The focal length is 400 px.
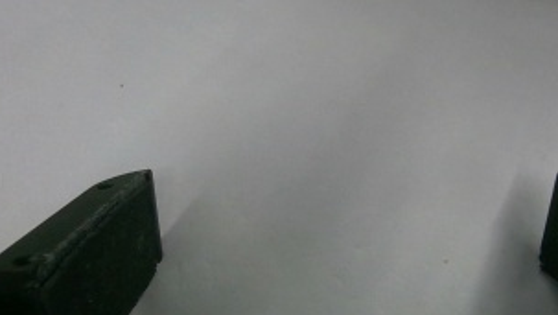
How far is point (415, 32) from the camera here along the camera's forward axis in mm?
133

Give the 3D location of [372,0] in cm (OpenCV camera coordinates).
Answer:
(3.4, -5.6, 14.0)

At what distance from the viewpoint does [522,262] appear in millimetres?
96

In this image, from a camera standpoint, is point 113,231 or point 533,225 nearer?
point 113,231

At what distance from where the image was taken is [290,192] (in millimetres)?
113

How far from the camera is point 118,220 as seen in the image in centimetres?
7.6

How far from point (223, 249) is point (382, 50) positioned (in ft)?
0.265

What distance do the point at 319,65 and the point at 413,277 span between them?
2.80 inches

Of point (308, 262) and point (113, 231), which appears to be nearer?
point (113, 231)

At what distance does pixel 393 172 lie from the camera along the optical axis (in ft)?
0.371

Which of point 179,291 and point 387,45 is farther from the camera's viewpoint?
point 387,45

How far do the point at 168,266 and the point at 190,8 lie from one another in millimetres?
92

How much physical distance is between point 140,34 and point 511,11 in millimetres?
129

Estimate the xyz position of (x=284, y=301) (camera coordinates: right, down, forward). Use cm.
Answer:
(0.2, 3.6, 10.1)

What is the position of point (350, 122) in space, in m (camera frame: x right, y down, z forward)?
(0.022, -0.011, 0.121)

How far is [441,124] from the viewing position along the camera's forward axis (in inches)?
4.64

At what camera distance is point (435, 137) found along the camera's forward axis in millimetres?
116

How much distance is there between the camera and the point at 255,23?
0.457 feet

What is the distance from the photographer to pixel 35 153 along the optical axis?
0.407 ft

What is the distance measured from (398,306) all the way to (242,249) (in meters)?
0.043
